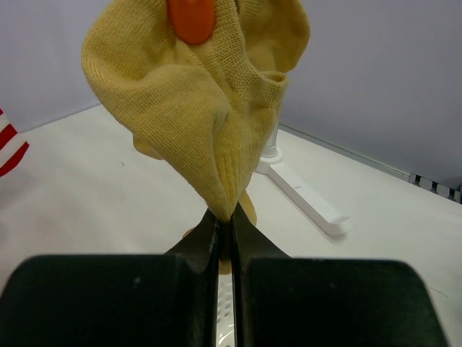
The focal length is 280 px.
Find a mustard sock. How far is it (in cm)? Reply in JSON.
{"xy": [196, 105], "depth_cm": 8.9}
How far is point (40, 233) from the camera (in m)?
0.350
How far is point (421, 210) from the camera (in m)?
0.449
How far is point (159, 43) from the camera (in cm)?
9.1
